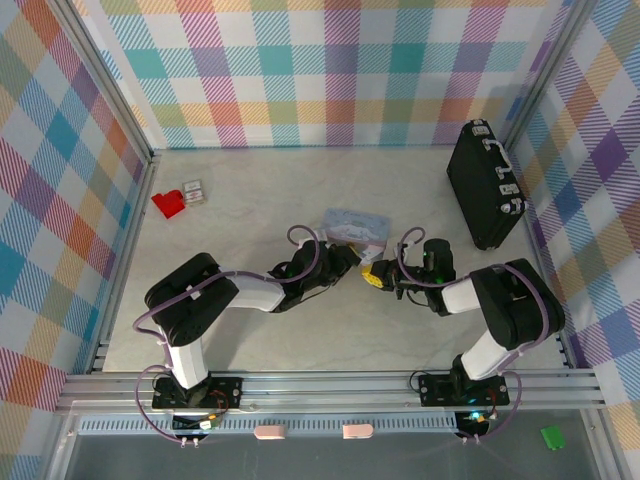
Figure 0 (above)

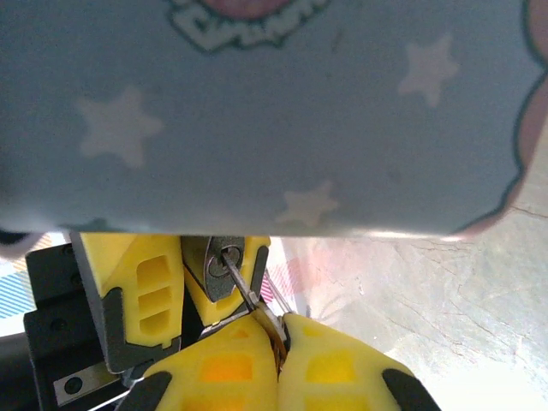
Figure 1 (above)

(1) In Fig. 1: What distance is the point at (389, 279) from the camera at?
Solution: 17.9 centimetres
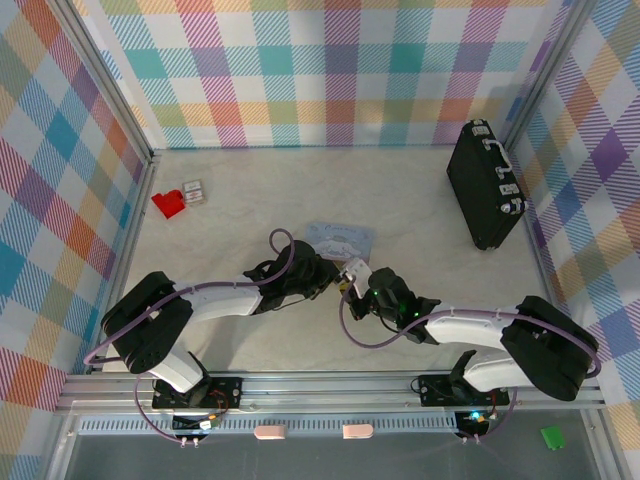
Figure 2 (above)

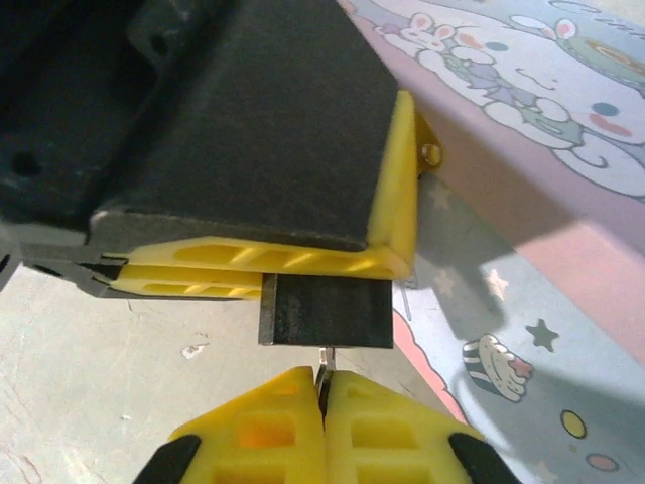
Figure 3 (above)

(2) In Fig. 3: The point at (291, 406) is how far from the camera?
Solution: 7.3 centimetres
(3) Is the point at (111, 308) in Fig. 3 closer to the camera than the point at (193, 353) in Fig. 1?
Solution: no
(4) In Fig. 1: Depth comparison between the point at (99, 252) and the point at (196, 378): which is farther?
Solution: the point at (99, 252)
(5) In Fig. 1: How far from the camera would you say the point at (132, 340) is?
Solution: 12.3 centimetres
